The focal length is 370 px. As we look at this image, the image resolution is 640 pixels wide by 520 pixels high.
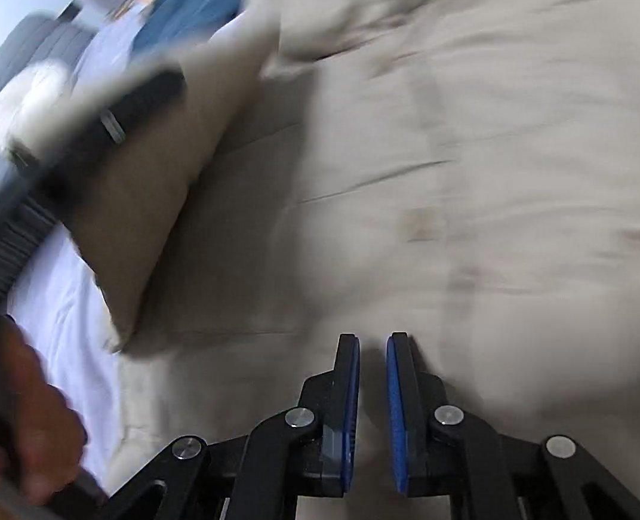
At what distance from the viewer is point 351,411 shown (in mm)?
83

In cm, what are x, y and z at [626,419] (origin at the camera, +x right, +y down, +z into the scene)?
(9.1, 5.0, 7.4)

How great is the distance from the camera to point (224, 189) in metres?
0.223

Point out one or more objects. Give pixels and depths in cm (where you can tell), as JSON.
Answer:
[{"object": "jacket", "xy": [559, 144], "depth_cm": 10.9}, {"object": "sleeve", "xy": [171, 205]}]

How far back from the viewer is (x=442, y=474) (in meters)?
0.062

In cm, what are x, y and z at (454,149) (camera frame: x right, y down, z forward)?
(5.5, -4.6, 13.9)

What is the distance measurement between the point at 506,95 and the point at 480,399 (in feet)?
0.396

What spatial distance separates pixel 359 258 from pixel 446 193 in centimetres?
4.5

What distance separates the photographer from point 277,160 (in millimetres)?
203

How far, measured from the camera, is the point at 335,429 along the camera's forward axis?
0.076 m

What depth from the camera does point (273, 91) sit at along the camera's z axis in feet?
0.746

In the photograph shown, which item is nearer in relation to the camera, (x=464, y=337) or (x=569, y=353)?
(x=569, y=353)

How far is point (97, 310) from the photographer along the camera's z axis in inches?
13.61

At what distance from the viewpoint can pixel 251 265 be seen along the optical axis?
191mm

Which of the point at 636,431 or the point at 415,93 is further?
the point at 415,93

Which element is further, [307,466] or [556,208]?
[556,208]

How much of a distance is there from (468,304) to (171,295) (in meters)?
0.187

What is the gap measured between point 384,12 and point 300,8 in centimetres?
5.8
